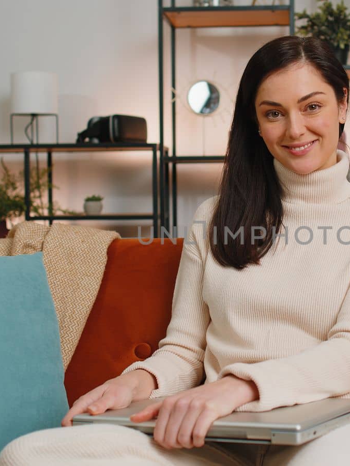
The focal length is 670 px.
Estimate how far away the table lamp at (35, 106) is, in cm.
352.7
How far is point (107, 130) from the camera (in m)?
3.516
